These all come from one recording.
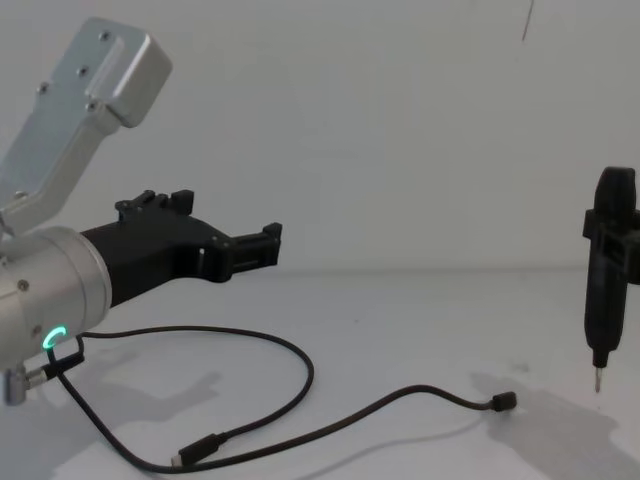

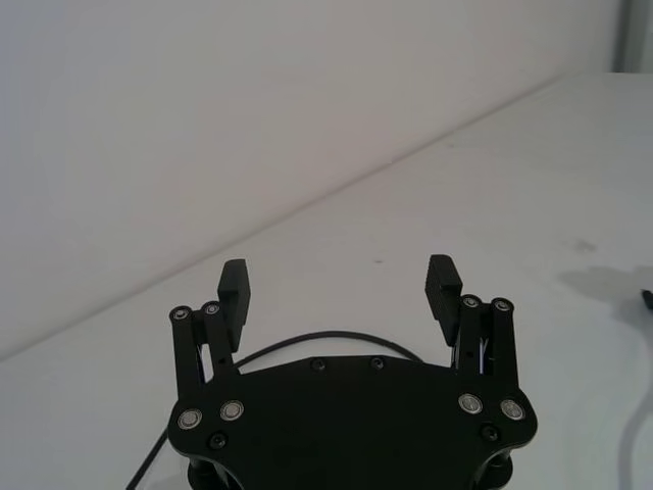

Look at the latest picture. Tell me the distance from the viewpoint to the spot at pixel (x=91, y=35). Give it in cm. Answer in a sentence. I'd estimate 36.1 cm.
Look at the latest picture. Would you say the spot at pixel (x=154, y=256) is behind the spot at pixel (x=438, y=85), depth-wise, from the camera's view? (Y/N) N
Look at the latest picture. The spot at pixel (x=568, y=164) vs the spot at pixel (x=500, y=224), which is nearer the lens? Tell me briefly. The spot at pixel (x=500, y=224).
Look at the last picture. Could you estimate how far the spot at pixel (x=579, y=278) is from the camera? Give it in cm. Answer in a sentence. The camera is 33.3 cm from the spot at pixel (x=579, y=278).
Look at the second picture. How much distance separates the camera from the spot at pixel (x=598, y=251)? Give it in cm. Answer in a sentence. It's roughly 35.4 cm from the lens.
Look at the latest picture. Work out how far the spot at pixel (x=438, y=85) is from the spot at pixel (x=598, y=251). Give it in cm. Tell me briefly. Somewhere around 35.4 cm.
